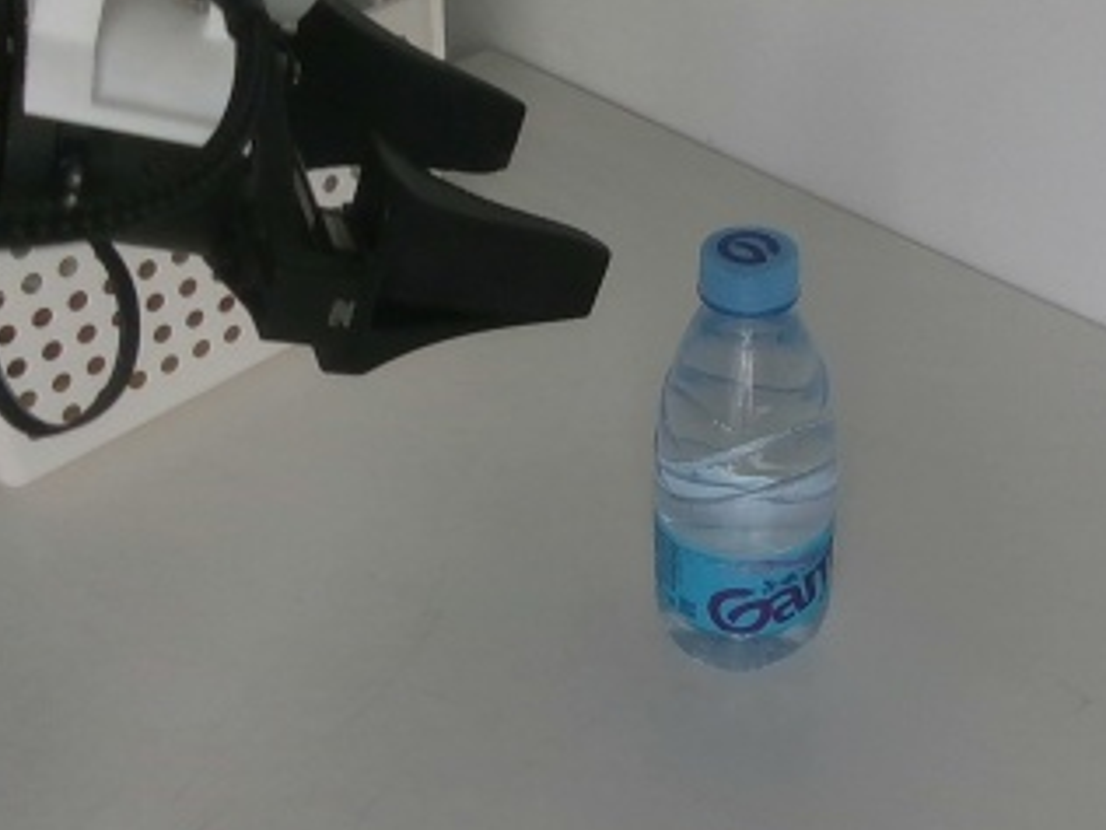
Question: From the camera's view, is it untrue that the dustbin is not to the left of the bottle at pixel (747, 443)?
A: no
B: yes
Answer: B

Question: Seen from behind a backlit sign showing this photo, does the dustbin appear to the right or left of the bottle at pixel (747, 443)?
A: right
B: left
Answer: A

